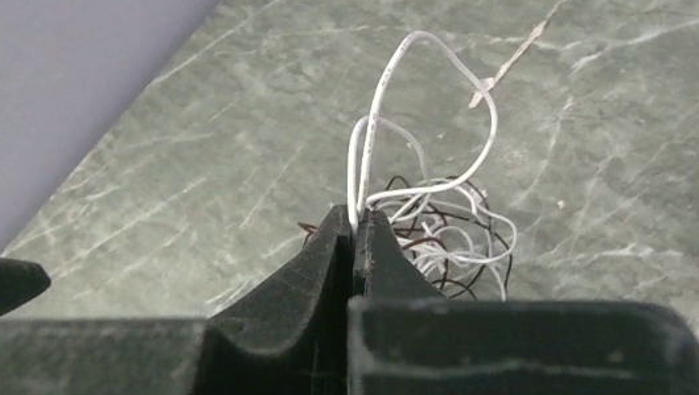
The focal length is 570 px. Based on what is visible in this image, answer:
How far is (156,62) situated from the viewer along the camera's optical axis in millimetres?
552

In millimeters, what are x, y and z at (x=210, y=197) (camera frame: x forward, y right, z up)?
(467, -110, 1)

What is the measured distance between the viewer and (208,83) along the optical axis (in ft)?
1.68

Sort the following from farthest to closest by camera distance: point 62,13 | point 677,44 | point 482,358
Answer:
point 62,13 > point 677,44 > point 482,358

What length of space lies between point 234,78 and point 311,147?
113 millimetres

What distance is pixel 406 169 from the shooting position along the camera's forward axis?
401 millimetres

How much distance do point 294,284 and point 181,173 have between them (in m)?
0.42

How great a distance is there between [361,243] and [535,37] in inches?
12.96

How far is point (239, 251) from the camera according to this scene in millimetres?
438

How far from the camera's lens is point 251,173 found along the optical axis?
457 mm

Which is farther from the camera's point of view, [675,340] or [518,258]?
[518,258]

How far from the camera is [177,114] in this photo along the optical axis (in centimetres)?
51.3

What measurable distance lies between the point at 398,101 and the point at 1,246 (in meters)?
0.41

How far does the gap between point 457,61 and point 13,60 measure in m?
0.36

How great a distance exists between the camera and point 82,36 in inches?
19.73

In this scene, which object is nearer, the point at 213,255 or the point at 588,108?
the point at 588,108

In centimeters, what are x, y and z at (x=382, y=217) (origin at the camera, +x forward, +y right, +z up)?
(13.4, 0.8, -0.4)

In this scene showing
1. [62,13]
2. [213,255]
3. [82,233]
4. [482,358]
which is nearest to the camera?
[482,358]

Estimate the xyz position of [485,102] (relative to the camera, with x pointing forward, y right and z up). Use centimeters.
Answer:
(39.3, 9.5, 6.7)

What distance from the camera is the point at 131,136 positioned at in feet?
1.73

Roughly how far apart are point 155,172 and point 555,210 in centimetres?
33.2

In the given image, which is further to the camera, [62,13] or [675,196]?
[62,13]

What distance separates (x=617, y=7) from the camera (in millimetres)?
372
